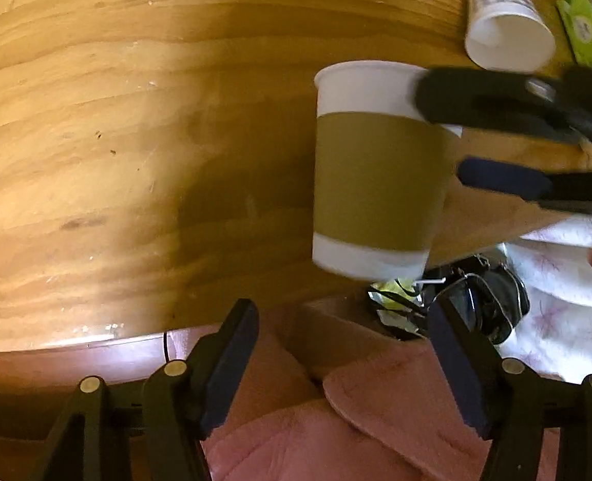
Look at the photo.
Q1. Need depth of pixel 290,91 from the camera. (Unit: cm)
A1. 14.8 centimeters

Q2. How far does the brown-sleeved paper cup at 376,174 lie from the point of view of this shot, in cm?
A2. 10.3 centimeters

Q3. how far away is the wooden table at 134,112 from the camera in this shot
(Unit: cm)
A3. 12.5 centimeters

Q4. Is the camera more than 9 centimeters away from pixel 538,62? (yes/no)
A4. yes

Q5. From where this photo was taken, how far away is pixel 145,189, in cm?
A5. 13.1 centimeters

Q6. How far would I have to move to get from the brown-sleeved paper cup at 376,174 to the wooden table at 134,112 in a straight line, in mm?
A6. 112 millimeters

